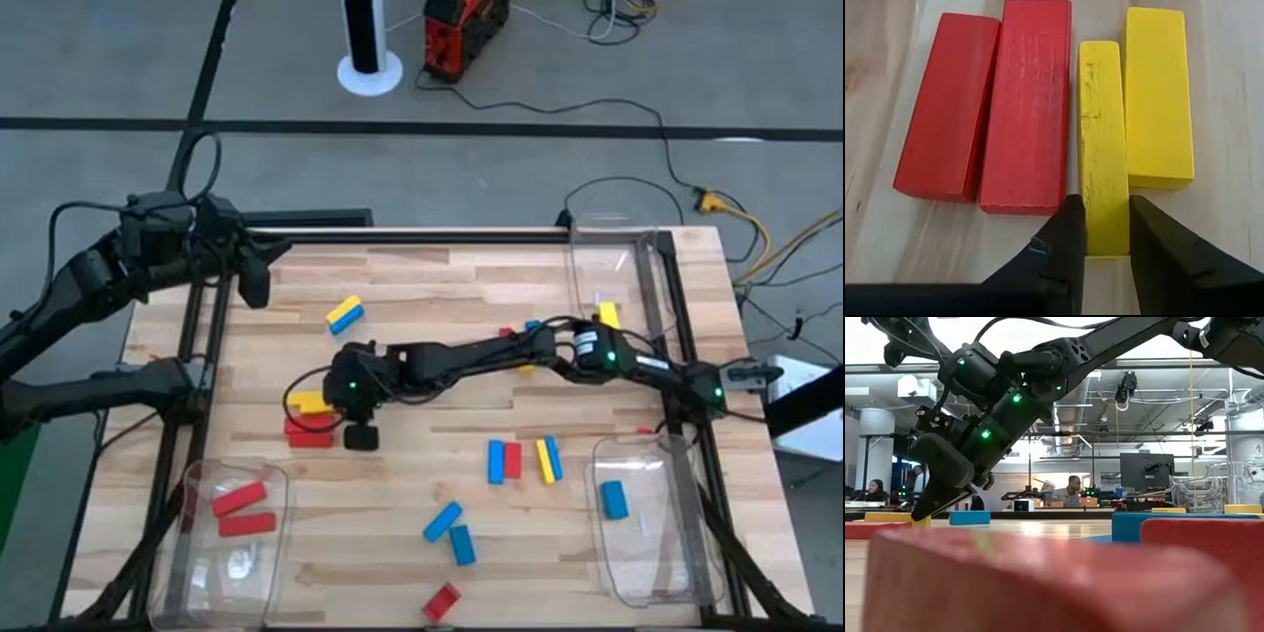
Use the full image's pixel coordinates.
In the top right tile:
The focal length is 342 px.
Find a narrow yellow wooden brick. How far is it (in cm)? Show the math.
Location: (1103, 141)
Edges: (1079, 149), (1126, 149)
Size in pixels = 1126 - 1079 = 47 px
Real size ~ 1.5 cm
Distance = focal length * real size / size in pixels = 342 * 1.5 / 47 = 10.9 cm
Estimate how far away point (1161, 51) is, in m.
0.135
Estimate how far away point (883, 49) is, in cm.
15.0
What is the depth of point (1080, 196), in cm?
10.4
